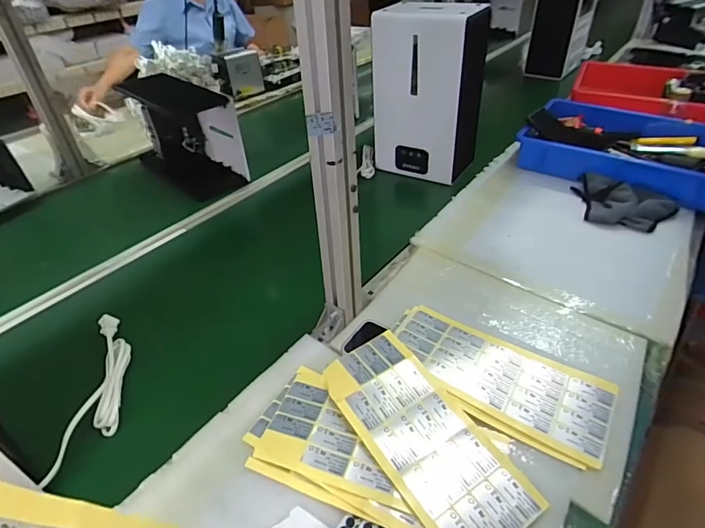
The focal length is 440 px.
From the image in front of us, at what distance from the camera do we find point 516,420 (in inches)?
20.75

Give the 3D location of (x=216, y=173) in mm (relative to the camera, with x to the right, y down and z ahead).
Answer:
(-360, -240, 1151)

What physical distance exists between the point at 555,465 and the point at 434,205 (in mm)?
654

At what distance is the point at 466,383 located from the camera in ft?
1.865

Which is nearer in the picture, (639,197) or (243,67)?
(639,197)

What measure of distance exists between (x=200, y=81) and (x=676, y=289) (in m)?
1.467

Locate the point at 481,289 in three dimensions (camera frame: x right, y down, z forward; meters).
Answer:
(0.213, 0.042, 0.718)

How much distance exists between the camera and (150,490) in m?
0.484

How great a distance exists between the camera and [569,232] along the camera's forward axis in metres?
0.924

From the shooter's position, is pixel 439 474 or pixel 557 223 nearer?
pixel 439 474

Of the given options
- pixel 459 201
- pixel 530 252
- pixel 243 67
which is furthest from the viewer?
pixel 243 67

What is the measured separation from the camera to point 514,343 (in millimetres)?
632

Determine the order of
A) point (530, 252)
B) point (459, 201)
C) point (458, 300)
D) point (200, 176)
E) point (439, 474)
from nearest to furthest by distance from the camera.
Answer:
point (439, 474) → point (458, 300) → point (459, 201) → point (530, 252) → point (200, 176)

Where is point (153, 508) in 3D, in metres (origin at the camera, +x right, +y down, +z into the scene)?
(-0.214, 0.264, 0.468)

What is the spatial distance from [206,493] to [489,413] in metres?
0.341

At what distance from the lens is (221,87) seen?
4.954 ft

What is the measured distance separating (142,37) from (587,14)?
65.51 inches

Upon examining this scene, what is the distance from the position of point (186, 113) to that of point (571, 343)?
3.221 ft

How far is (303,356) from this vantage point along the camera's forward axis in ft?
2.046

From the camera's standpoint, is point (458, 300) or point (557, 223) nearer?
point (458, 300)

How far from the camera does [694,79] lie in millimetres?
1284

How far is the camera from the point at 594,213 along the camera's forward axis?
0.865m

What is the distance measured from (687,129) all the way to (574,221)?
1.581 feet
